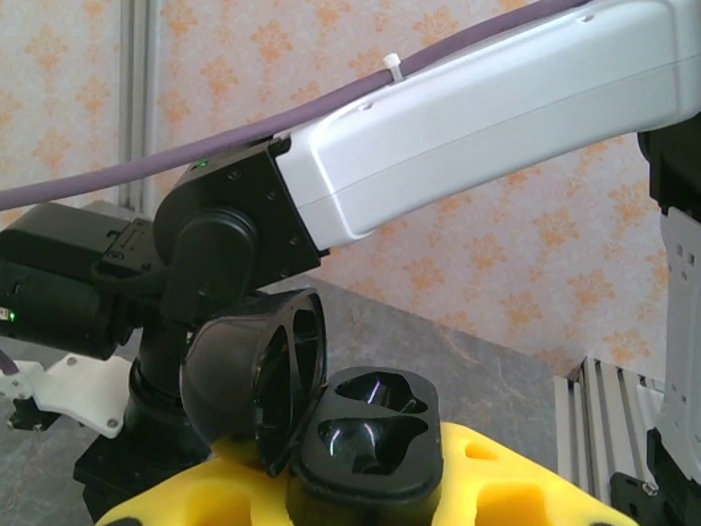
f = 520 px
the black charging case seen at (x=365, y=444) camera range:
79 millimeters
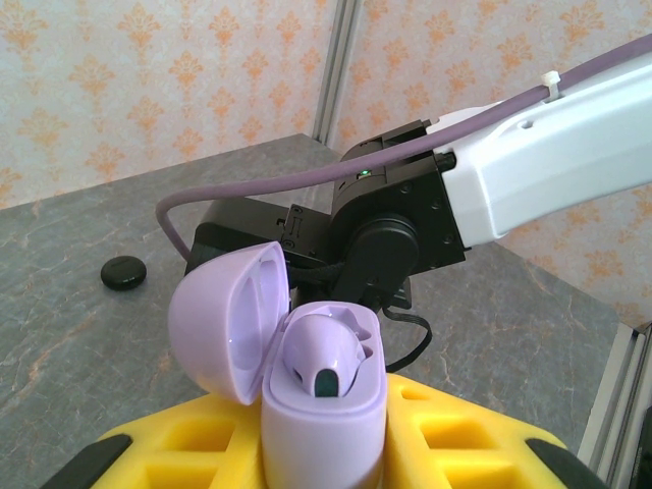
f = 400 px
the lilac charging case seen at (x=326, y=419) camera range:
56 millimeters
